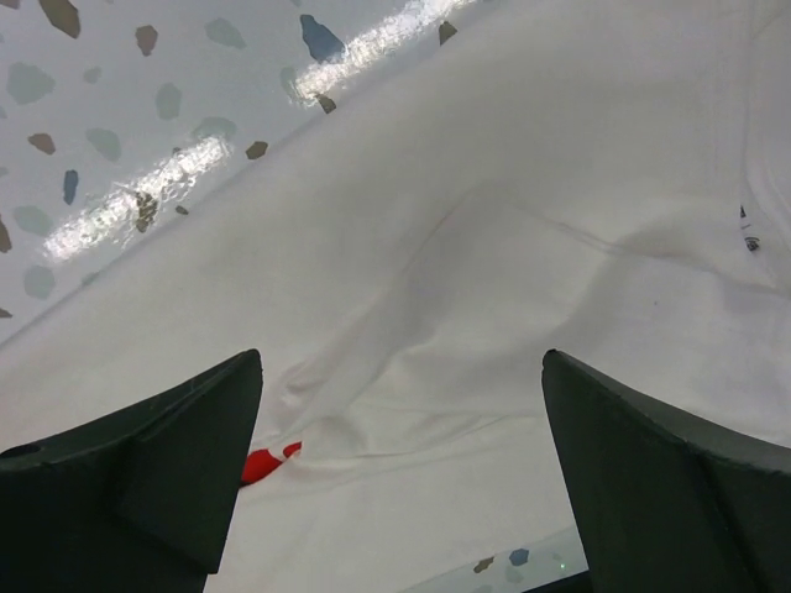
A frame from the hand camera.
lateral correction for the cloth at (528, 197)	Right.
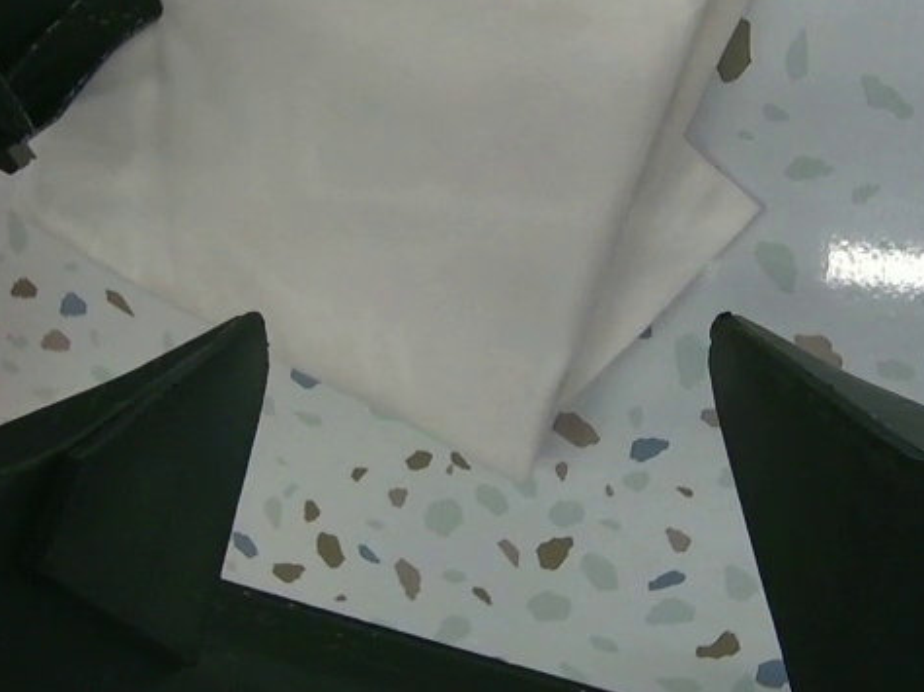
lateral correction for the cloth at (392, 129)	Left.
